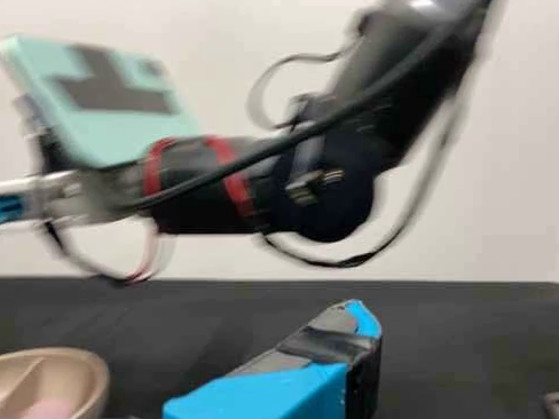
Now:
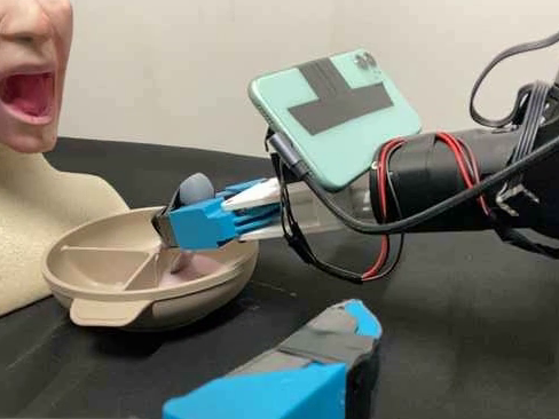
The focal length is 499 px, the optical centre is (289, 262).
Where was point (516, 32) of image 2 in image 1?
hidden
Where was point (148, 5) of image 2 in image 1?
[9, 149]
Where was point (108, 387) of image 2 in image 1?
out of view
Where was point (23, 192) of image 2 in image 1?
out of view
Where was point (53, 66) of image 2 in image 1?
out of view
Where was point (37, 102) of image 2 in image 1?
out of view
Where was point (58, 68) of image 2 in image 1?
out of view
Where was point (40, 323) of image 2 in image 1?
out of view
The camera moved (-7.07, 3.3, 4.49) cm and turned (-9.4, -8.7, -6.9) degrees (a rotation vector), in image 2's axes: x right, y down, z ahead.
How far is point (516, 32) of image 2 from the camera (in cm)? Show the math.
Match in image 1: hidden, so can't triangulate
Depth by eye ≈ 57.5 cm
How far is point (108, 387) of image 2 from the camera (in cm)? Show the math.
Match in image 1: out of view, so can't triangulate
Depth by eye ≈ 35.3 cm
